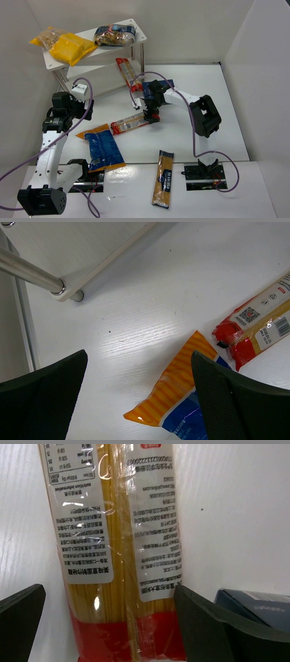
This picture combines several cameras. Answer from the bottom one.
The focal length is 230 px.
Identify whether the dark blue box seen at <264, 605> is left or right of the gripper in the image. Right.
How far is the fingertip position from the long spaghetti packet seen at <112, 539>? 3.4 cm.
